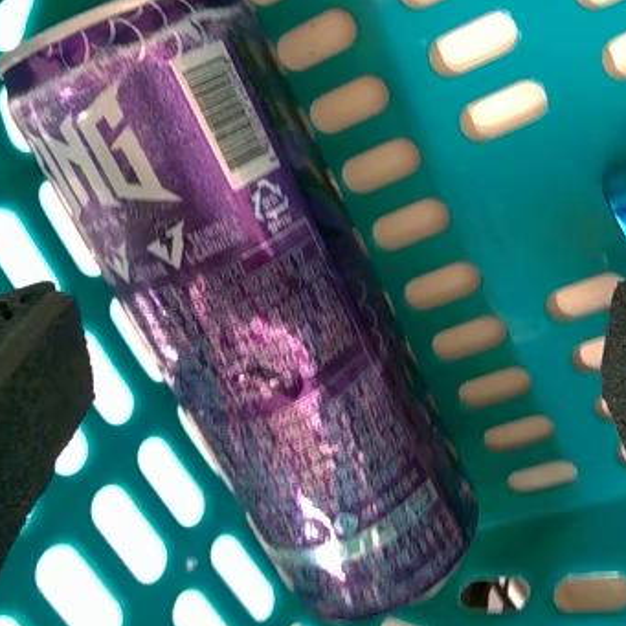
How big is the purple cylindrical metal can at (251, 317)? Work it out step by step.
Real span ≈ 14.8 cm
Edge pixels: (104, 6), (390, 610)
Span in pixels = √((390 - 104)² + (610 - 6)²) = 668 px
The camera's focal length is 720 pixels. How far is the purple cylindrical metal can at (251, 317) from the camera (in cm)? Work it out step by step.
Distance = focal length · real span / span in pixels = 720 · 14.8 / 668 = 16.0 cm
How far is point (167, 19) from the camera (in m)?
0.135
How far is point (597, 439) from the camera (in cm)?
21.0
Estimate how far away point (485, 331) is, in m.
0.202
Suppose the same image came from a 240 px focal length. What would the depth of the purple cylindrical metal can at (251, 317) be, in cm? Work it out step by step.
Distance = focal length · real span / span in pixels = 240 · 14.8 / 668 = 5.3 cm
